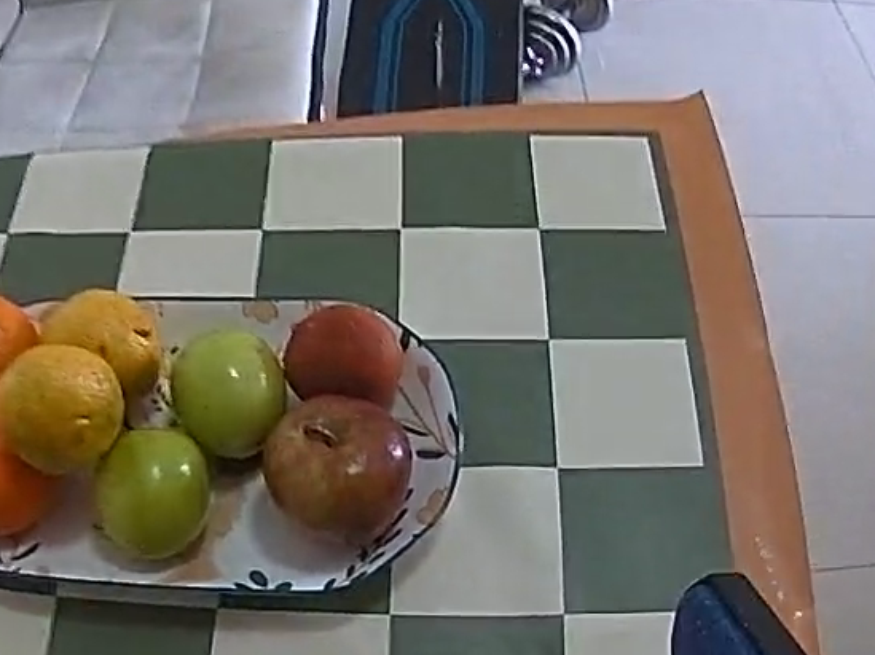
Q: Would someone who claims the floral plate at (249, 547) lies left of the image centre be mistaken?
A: No
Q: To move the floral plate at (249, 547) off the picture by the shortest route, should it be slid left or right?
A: Left
